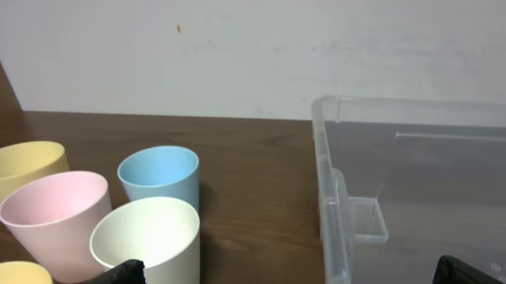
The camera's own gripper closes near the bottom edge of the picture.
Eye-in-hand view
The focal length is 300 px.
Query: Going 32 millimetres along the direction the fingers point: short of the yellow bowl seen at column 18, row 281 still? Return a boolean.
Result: true
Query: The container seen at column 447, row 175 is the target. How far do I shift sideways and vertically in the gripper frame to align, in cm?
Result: right 20.1 centimetres; down 9.9 centimetres
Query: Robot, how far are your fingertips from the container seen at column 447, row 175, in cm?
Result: approximately 34.0 centimetres
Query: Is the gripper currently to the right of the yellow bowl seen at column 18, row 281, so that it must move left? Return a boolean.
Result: true
